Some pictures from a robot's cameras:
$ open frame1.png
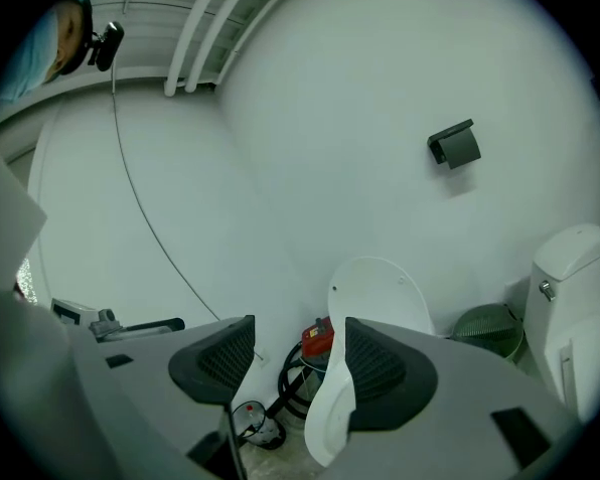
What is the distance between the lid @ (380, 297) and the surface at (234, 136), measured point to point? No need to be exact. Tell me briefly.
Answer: They're about 60in apart.
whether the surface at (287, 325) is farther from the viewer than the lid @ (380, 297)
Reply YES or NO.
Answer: YES
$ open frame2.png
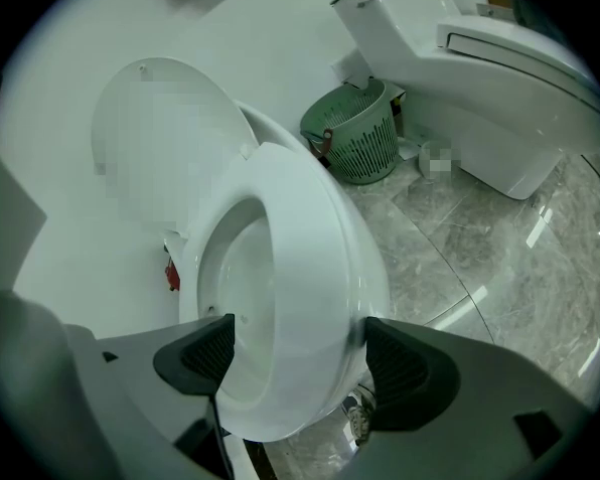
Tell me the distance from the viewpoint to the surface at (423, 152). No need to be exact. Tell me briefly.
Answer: Depth: 16in.
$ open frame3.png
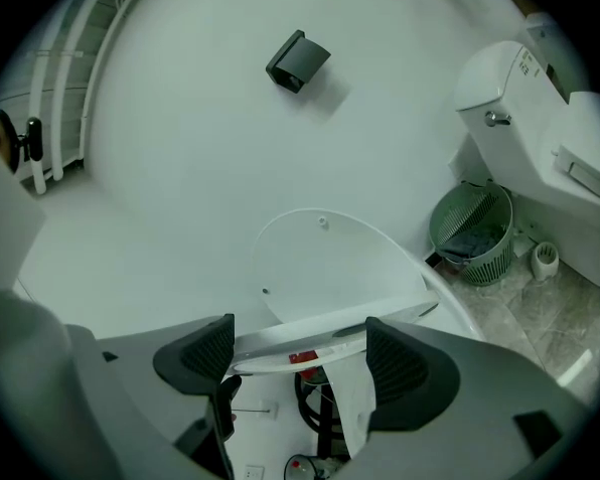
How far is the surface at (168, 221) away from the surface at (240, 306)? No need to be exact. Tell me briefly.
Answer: Looks like 26in.
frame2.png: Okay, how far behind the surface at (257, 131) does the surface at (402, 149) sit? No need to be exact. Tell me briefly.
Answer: The surface at (402, 149) is farther by 11in.
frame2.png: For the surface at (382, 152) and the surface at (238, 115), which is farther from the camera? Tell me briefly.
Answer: The surface at (382, 152).
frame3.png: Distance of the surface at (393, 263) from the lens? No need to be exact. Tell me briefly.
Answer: About 11in from the camera.
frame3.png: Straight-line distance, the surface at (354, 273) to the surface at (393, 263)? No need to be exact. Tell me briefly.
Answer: Best guess: 3in.
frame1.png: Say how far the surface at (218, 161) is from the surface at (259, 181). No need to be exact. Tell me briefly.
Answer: Roughly 13in in a straight line.
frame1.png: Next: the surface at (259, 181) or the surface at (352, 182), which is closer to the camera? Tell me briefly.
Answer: It looks like the surface at (352, 182) is nearer.
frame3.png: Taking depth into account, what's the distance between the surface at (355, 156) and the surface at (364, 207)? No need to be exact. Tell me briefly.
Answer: Best guess: 8in.
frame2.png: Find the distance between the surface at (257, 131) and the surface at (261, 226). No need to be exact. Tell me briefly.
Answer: 8in or so.
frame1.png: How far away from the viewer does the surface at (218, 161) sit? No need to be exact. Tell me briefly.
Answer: The surface at (218, 161) sits about 39in away.
